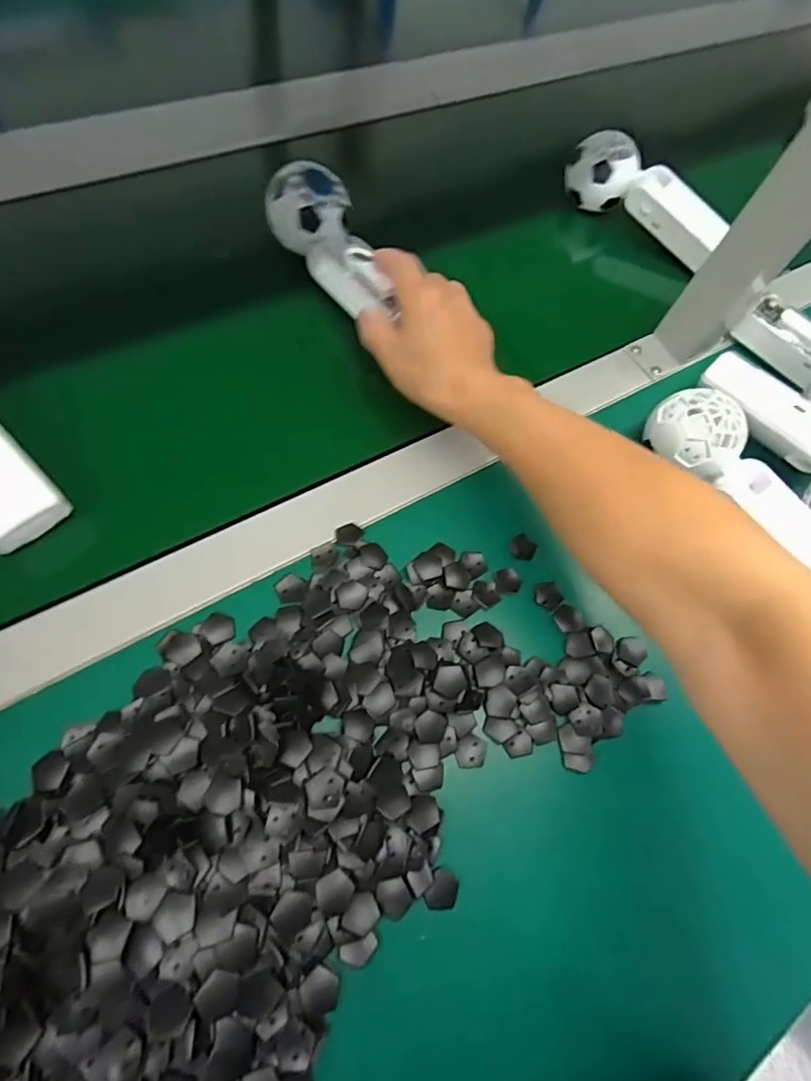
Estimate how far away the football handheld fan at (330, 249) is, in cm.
40.8
